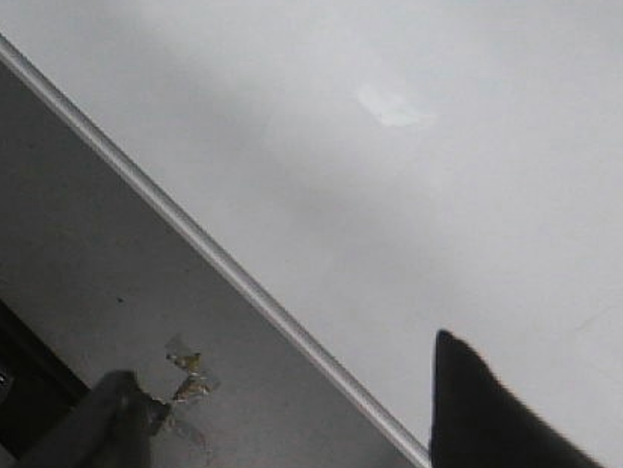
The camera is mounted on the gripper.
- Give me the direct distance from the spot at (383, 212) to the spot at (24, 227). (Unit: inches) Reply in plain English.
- ~34.7 inches
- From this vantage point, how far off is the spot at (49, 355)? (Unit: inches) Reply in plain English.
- Close to 42.6 inches.
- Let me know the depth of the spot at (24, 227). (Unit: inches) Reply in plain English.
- The depth is 44.0 inches.
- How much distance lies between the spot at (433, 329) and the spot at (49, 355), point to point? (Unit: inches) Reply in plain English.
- About 32.6 inches, straight-line.
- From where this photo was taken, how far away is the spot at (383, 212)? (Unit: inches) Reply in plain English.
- Around 14.7 inches.
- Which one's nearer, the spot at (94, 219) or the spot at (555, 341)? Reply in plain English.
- The spot at (555, 341).
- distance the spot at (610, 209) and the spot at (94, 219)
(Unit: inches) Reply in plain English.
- ~37.0 inches
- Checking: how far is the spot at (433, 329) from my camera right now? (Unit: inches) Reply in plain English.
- Its depth is about 15.7 inches.
